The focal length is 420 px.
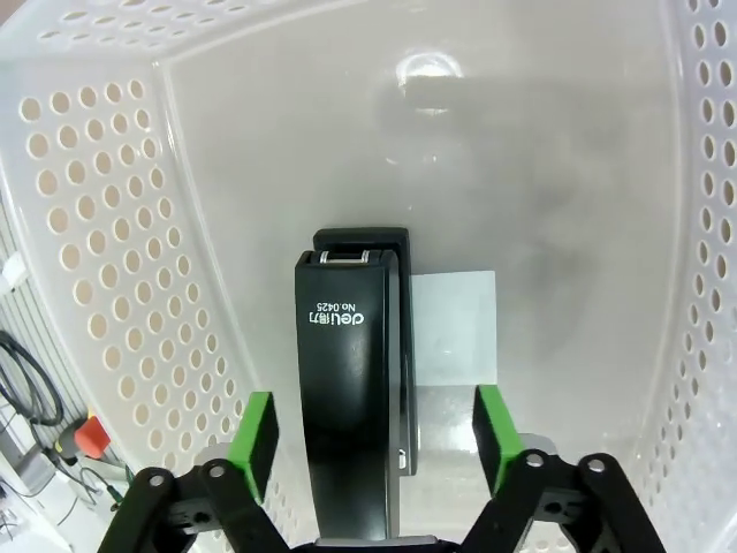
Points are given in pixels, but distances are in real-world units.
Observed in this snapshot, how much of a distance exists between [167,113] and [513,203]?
0.433ft

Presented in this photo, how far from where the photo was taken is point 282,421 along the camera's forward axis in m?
0.199

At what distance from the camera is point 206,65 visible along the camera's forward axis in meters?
0.129

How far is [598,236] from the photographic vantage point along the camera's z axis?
0.128m

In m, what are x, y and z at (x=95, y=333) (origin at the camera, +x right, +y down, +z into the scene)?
(-0.088, 0.015, 0.114)

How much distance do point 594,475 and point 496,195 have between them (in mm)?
90

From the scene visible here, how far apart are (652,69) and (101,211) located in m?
0.185

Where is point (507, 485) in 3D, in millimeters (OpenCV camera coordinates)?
(33, 48, 89)

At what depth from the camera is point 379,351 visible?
11.9 cm

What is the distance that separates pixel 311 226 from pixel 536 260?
81mm

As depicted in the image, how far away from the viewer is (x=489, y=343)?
0.155 metres

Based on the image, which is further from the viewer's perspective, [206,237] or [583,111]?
[206,237]

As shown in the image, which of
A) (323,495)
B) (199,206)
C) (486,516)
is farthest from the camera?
(199,206)

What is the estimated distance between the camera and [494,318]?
0.492 feet

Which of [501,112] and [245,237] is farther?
[245,237]

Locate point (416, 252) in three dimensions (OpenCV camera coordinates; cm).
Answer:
(1.6, -1.2, 14.6)

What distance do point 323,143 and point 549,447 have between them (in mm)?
119

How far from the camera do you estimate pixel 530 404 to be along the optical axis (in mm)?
163

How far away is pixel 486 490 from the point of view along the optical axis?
0.629 feet

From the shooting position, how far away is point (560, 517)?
0.090 meters

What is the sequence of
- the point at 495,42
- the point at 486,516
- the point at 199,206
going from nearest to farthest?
the point at 486,516
the point at 495,42
the point at 199,206

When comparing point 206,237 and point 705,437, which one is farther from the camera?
point 206,237

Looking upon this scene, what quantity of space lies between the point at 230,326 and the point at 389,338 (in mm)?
89
